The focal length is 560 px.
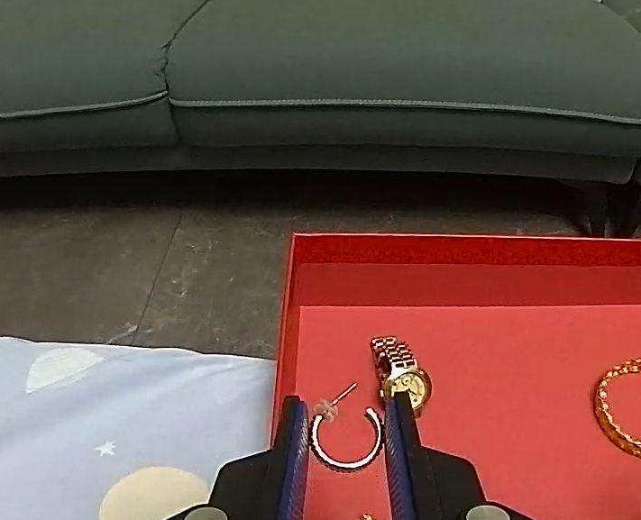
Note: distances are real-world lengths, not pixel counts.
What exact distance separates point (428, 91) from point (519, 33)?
17.0 centimetres

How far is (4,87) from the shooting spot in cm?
69.7

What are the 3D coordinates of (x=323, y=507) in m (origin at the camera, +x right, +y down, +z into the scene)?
(0.000, 0.101, 0.213)

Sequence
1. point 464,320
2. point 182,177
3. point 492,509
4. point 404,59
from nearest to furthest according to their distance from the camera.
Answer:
point 492,509 < point 464,320 < point 404,59 < point 182,177

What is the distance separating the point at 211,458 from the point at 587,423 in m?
0.176

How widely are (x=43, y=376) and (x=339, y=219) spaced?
760 mm

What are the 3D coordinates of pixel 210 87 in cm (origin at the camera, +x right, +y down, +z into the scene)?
(-14.4, -22.3, 69.2)

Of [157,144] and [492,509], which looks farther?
[157,144]

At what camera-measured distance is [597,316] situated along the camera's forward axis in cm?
28.5

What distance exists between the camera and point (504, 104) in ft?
2.195

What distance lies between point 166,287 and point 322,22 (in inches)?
18.35

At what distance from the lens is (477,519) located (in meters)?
0.075

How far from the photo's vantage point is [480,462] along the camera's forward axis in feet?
0.745

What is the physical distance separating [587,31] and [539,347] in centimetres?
63.3

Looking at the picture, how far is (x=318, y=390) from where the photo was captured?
0.257 m

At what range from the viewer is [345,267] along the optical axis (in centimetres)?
27.8

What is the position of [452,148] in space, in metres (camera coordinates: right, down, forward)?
(0.180, -0.155, 0.746)

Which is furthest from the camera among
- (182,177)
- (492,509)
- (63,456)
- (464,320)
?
(182,177)

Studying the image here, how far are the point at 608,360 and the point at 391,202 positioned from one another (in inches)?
30.42

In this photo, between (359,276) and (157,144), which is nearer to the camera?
(359,276)

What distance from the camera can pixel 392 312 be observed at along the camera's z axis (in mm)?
293

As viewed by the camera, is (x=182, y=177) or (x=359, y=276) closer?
(x=359, y=276)

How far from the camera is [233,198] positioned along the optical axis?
103.8cm
